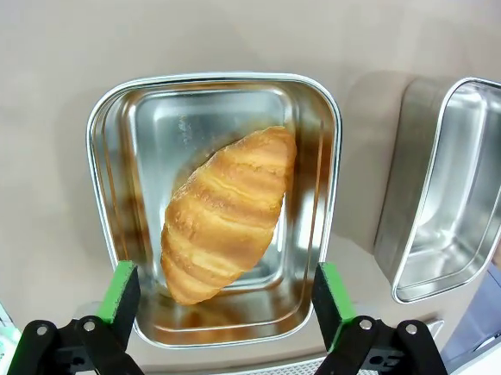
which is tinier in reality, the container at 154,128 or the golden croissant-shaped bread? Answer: the golden croissant-shaped bread
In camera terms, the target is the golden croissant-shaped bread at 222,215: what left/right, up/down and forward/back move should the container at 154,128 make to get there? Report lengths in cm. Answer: 4.3 cm to the right, 5.4 cm down, 1.6 cm back
